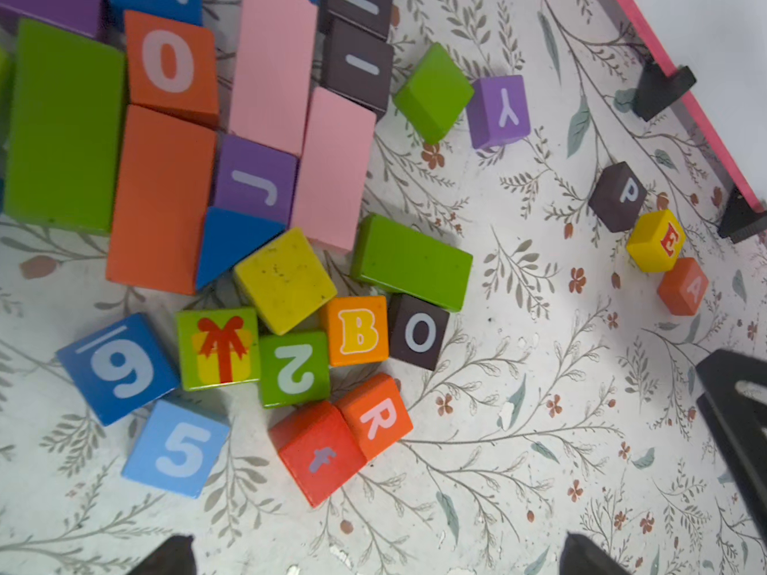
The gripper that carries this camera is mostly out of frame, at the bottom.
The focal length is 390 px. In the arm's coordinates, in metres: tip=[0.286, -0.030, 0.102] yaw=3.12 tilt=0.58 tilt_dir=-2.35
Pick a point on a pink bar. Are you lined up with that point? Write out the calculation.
Pink bar: pixel (339, 124)
Spot straight below the gripper: (315, 457)
Error right in the picture ≈ 0.015 m
Error up in the picture ≈ 0.134 m
Picture right, in the arm's axes = (cos(yaw), sin(yaw)) = (cos(3.12), sin(3.12)) = (-1.000, 0.022)
Picture up, in the arm's axes = (-sin(yaw), cos(yaw)) = (-0.022, -1.000)
Move = error right · picture right + error up · picture up = 0.015 · (-1.000, 0.022) + 0.134 · (-0.022, -1.000) = (-0.018, -0.134) m
Target = tip + move = (0.286, -0.030) + (-0.018, -0.134) = (0.268, -0.164) m
Length of the move = √((-0.018)² + (-0.134)²) = 0.135 m
Lined up (within 0.02 m)? 0.135 ≥ 0.02, so no
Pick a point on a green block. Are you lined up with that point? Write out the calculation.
Green block: pixel (71, 84)
Spot straight below the gripper: (315, 457)
Error right in the picture ≈ -0.079 m
Error up in the picture ≈ 0.128 m
Picture right, in the arm's axes = (cos(yaw), sin(yaw)) = (cos(3.12), sin(3.12)) = (-1.000, 0.022)
Picture up, in the arm's axes = (-sin(yaw), cos(yaw)) = (-0.022, -1.000)
Move = error right · picture right + error up · picture up = -0.079 · (-1.000, 0.022) + 0.128 · (-0.022, -1.000) = (0.076, -0.130) m
Target = tip + move = (0.286, -0.030) + (0.076, -0.130) = (0.362, -0.160) m
Length of the move = √(0.076² + (-0.130)²) = 0.151 m
Lined up (within 0.02 m)? 0.151 ≥ 0.02, so no
